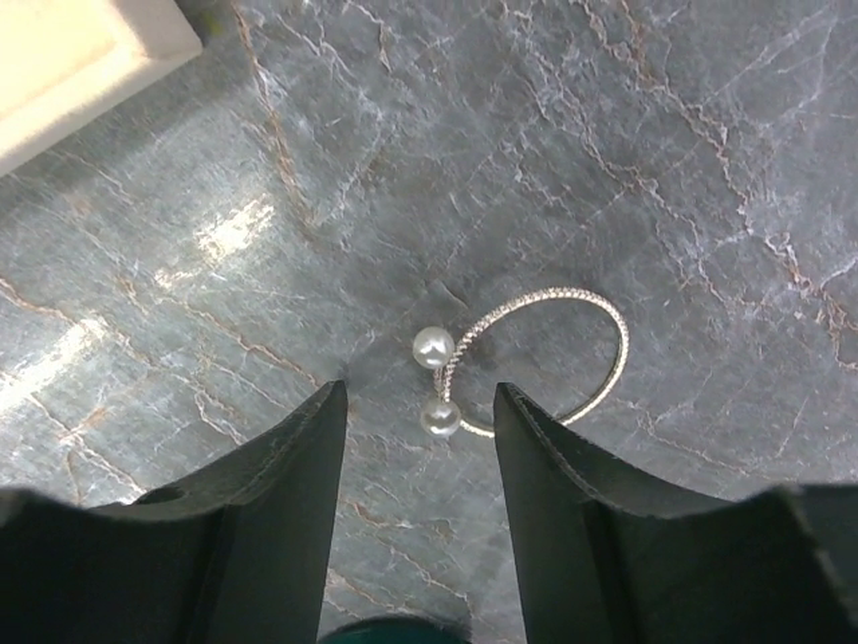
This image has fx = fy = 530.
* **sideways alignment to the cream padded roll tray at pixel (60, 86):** Left by 0.057 metres.
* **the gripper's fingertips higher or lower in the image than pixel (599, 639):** Higher.
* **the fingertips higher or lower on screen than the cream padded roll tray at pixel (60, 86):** Lower.
